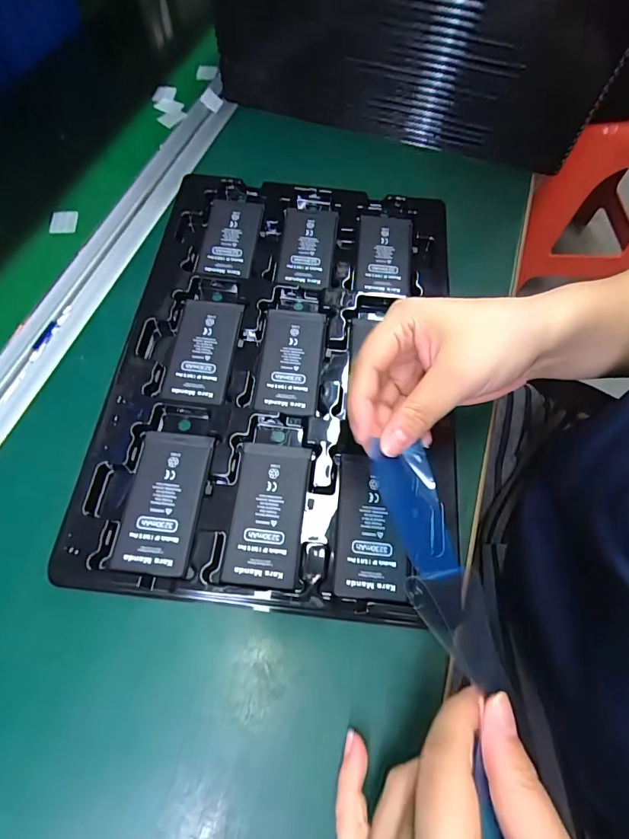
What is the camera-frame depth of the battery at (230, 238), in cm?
35.3
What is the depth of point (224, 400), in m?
0.30
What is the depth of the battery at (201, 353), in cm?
30.7
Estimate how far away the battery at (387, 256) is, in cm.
35.1
